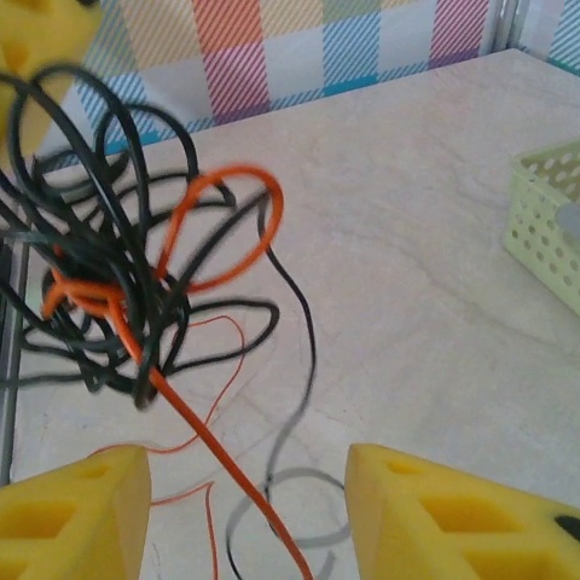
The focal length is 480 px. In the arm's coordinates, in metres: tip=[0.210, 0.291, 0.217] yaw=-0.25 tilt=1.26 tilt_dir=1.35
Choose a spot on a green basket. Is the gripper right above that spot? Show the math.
Green basket: at (568, 232)
Spot straight below the gripper: below the image
Gap right in the image ≈ 0.206 m
Gap up in the image ≈ 0.211 m
Image right, in the arm's axes = (cos(yaw), sin(yaw)) = (cos(-0.25), sin(-0.25)) = (0.969, -0.247)
Image up, in the arm's axes = (-sin(yaw), cos(yaw)) = (0.247, 0.969)
Move = gap right × image right + gap up × image up = 0.206 × (0.969, -0.247) + 0.211 × (0.247, 0.969) = (0.252, 0.154) m
Target = tip + move = (0.210, 0.291) + (0.252, 0.154) = (0.462, 0.445) m
Distance to move = √(0.252² + 0.154²) = 0.295 m
Lined up (within 0.02 m)? 0.295 ≥ 0.02, so no
